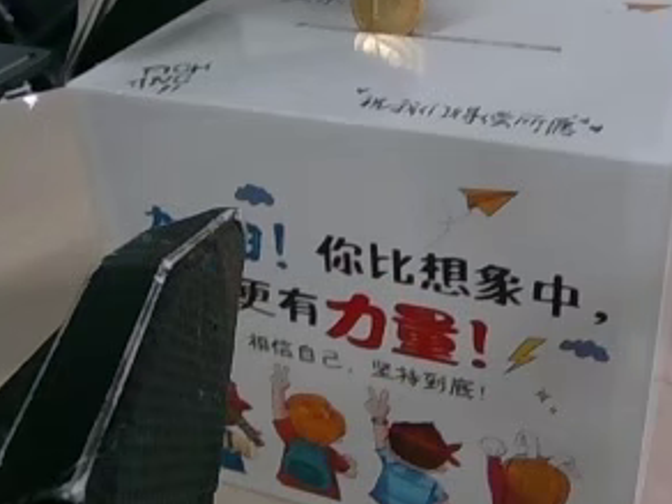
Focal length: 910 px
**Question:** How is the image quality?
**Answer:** Dim and slightly blurry

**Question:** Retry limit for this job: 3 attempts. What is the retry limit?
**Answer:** The retry limit is 3 attempts.

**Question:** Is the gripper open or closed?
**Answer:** I can't tell, as only part of the gripper is clearly in view.

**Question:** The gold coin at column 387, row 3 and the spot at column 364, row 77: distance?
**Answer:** 36 millimetres.

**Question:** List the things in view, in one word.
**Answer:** Box, coin, gripper

